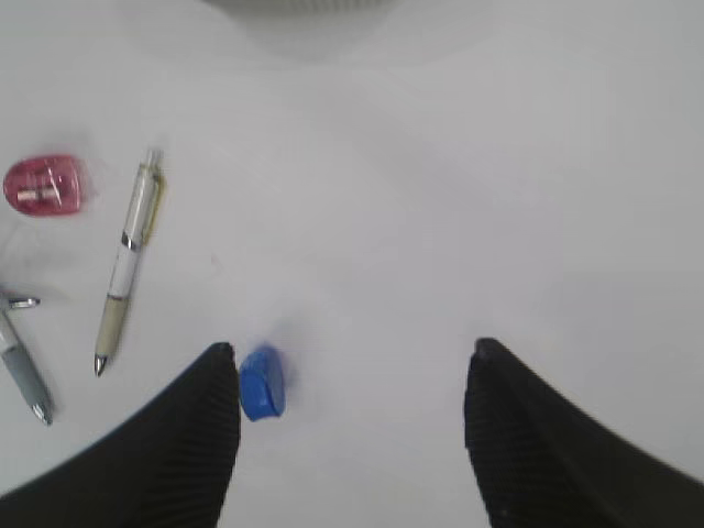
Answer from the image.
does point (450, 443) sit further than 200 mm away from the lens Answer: Yes.
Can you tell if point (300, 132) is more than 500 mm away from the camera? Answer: No.
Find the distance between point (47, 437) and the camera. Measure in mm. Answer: 355
